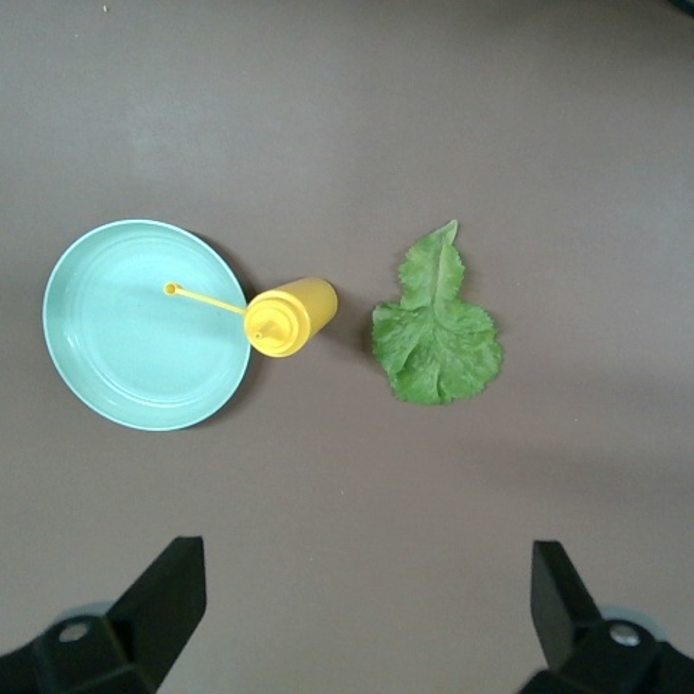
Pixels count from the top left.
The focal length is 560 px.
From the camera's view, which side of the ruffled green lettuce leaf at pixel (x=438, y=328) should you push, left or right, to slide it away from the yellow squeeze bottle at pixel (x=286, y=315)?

Left

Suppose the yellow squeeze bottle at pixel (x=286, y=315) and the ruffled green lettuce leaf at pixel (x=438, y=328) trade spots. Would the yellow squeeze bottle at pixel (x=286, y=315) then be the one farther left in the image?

No

